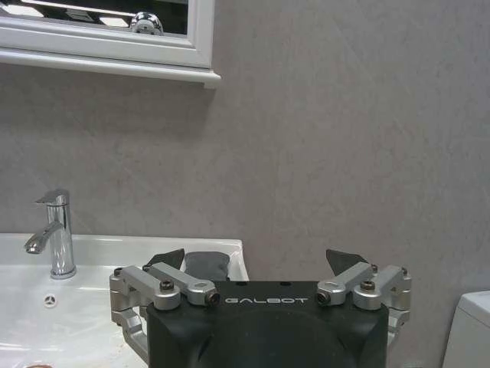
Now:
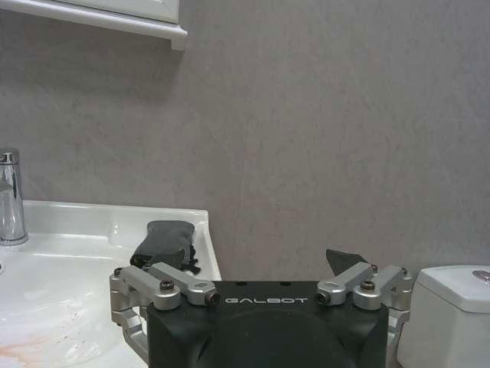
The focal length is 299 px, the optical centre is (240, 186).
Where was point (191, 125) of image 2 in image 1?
[223, 158]
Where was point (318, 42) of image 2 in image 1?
[346, 72]
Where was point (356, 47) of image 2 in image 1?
[384, 73]
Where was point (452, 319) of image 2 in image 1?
out of view
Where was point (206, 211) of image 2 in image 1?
[240, 241]
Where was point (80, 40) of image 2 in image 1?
[121, 86]
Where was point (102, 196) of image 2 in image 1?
[142, 229]
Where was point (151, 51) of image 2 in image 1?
[185, 92]
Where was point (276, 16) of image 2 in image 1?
[303, 50]
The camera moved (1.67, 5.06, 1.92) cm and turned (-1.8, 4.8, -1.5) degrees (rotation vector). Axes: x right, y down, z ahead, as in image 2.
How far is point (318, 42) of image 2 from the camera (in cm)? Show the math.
Match in image 1: (346, 72)
Lens distortion: small
Corrected for the turn = (346, 72) rotated by (1.8, -4.8, 1.5) degrees = (323, 67)
Parallax in y = 67 − 42 = 25 px
Pixels from centre = 67 − 186 = -119 px
Depth = (focal length × move down − pixels from centre × move ahead) / parallax = (299 × 5.06 − (-119) × 1.92) / 25 = (1512.94 − (-228.48)) / 25 = 1741.42 / 25 = 69.7 cm
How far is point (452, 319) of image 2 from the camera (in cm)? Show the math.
Match in image 1: out of view, so can't triangulate
Depth ≈ 77.7 cm
